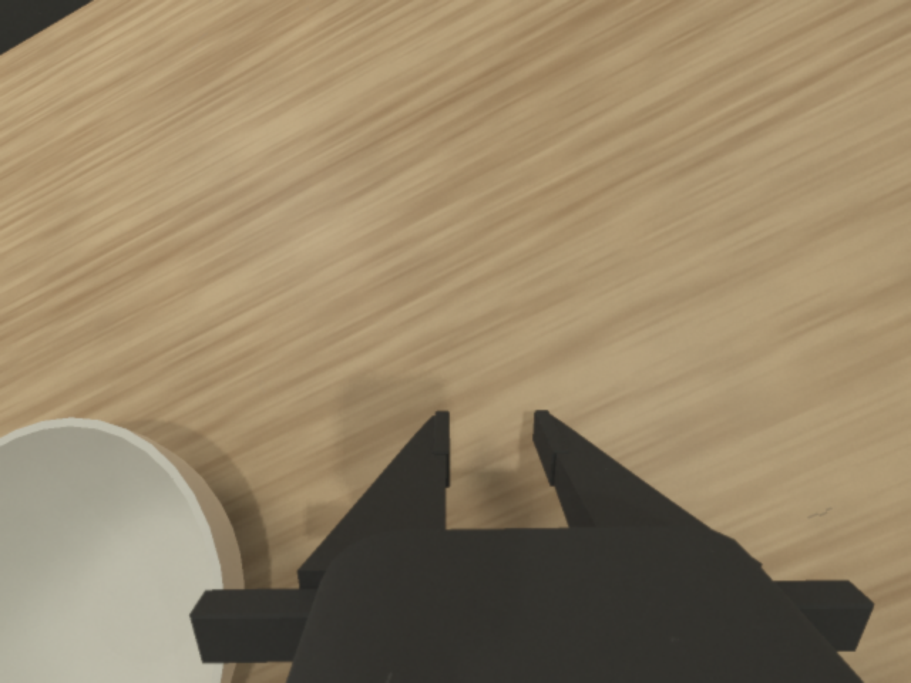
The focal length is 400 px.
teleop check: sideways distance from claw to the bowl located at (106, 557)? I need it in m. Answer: Just about 0.17 meters left.
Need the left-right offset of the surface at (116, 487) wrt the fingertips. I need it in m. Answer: Just about 0.16 meters left.
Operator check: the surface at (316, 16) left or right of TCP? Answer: It's left for the surface at (316, 16).
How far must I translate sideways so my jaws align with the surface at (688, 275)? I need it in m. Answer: That's 0.08 meters right.
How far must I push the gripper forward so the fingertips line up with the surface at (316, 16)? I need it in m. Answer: 0.13 meters forward.
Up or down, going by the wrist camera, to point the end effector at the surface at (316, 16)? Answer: Up from the camera's view.
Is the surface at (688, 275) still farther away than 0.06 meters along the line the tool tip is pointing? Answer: No
